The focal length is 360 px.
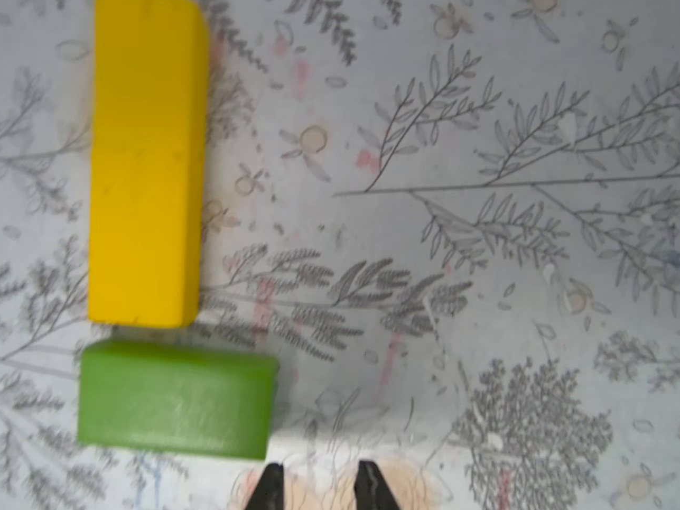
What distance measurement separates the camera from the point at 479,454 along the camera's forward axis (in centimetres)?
13.0

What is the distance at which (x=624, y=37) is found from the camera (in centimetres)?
13.0

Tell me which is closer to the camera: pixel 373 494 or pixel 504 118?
pixel 373 494

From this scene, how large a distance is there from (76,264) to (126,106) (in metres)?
0.053

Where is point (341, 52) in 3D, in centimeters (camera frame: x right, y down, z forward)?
(0.0, -6.2, 12.3)

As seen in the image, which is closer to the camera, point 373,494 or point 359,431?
point 373,494

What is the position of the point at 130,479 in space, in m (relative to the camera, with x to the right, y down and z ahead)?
(-0.076, 0.076, 0.120)

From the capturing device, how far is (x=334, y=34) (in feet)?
0.401

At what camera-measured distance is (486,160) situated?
128 millimetres

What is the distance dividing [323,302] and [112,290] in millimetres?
67

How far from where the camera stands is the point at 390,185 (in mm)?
125

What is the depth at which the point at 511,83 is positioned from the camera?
0.418 ft

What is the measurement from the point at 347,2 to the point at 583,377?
0.147 meters

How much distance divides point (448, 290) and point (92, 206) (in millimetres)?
117

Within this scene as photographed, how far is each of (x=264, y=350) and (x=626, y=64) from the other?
0.504 feet

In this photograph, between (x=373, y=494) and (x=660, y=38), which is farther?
(x=660, y=38)

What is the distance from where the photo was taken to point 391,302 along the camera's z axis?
126 mm

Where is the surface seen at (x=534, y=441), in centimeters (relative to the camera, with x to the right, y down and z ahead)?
(7.1, 6.4, 13.2)

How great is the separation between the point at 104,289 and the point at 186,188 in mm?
38

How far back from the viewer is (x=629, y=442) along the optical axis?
0.135 meters

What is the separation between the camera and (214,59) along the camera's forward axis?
0.119 m
